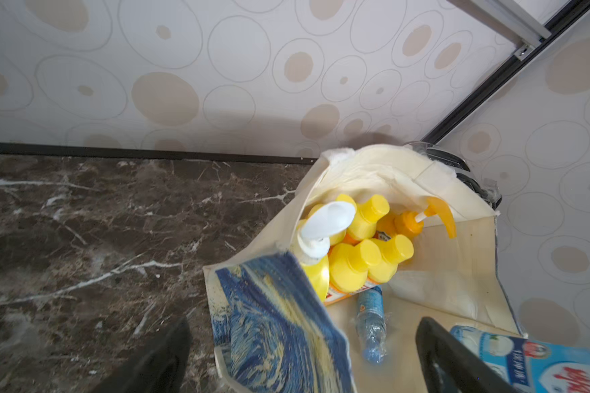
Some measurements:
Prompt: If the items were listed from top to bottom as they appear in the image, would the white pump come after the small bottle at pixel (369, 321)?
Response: no

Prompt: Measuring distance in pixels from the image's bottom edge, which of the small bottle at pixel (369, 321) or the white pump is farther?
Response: the white pump

